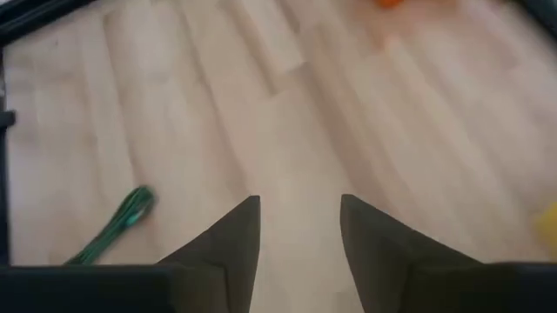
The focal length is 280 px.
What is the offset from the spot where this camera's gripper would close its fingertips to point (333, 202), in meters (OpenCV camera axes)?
(0.054, 0.030, 0.205)

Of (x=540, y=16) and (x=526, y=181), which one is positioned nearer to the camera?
(x=526, y=181)

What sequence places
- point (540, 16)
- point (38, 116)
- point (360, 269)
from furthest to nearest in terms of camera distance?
point (38, 116)
point (540, 16)
point (360, 269)

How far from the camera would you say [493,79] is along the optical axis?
32.0 cm

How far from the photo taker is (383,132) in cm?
32.7

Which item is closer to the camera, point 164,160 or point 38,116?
point 164,160

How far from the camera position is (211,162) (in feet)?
1.176

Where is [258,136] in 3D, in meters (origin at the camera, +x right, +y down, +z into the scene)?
(-0.023, -0.028, 0.356)

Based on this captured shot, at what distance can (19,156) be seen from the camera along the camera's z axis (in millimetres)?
425

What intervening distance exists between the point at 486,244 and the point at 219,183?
11.45 inches

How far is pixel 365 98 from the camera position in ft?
1.125

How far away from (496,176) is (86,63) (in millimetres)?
588

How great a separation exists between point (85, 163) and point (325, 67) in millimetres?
356

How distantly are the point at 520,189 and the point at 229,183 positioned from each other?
31.0cm

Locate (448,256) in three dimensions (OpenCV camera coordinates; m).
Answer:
(0.039, 0.022, 0.063)

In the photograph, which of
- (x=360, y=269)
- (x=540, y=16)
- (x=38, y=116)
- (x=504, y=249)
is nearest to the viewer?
(x=360, y=269)

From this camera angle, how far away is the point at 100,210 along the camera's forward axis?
36.9 cm

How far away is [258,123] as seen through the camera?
1.185 feet

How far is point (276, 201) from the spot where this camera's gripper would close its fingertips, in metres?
0.221

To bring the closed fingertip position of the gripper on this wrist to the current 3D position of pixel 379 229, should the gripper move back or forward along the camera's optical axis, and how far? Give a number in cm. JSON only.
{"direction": "back", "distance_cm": 3.3}

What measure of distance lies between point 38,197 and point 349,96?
0.449 m

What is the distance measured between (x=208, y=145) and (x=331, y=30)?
226mm

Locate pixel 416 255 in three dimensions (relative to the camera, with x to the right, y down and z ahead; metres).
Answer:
(0.031, 0.022, 0.062)

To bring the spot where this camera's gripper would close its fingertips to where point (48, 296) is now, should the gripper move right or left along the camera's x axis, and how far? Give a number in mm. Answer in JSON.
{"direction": "left", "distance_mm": 39}

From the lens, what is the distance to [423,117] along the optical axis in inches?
12.69

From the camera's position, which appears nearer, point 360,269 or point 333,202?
point 360,269

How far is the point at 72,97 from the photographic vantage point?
438 mm
